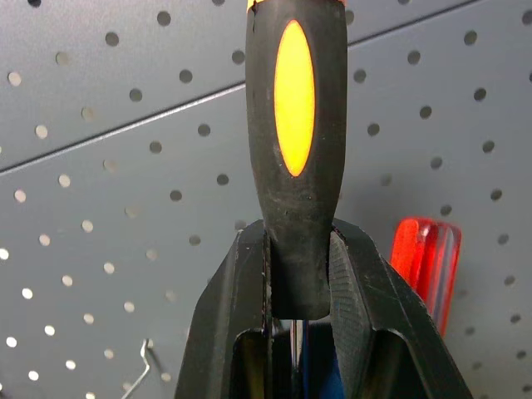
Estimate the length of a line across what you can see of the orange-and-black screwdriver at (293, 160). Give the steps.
Actual span ≈ 2.3 cm
Opposite edges: (251, 160), (343, 160)
Span in pixels = 343 - 251 = 92 px
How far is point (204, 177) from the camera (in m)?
0.177
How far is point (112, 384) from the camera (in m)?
0.214
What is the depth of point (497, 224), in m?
0.185
